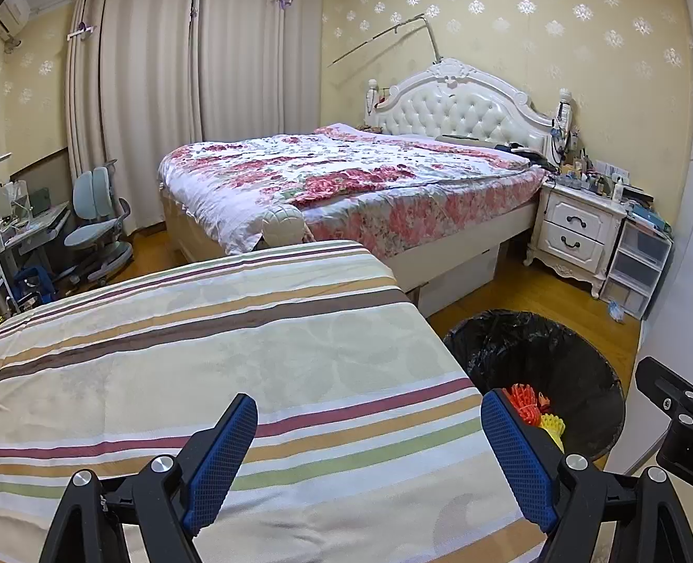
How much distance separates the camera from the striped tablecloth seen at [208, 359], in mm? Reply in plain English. Looks like 269 mm.
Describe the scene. This is a bedroom with a large bed under a floral cover, a white bedside cabinet and a grey-blue desk chair near the curtains. In front is a surface covered with a striped cloth, beside a black-lined bin holding red and yellow items. Black gripper jaws with blue pads show at the bottom.
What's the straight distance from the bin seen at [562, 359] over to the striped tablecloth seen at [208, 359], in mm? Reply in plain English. Straight line: 466 mm.
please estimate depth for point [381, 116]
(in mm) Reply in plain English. I'd estimate 2660 mm.
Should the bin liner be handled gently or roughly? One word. Gently
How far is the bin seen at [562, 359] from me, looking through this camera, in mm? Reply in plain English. Depth: 385 mm.
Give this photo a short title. Robot grippers in a bedroom
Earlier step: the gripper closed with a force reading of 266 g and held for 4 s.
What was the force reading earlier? The force reading was 266 g.
